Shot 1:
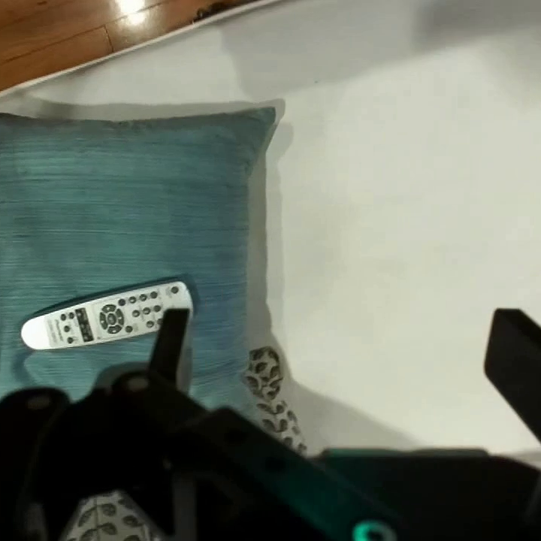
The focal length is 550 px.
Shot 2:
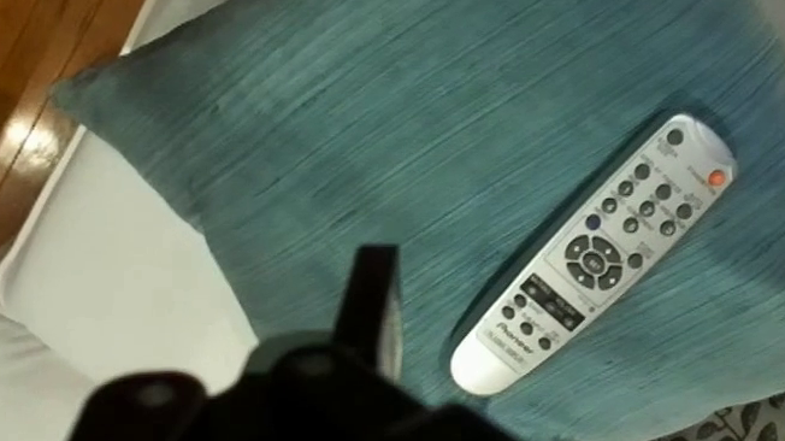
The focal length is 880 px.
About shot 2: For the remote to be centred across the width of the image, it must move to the left.
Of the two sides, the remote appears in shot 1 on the left.
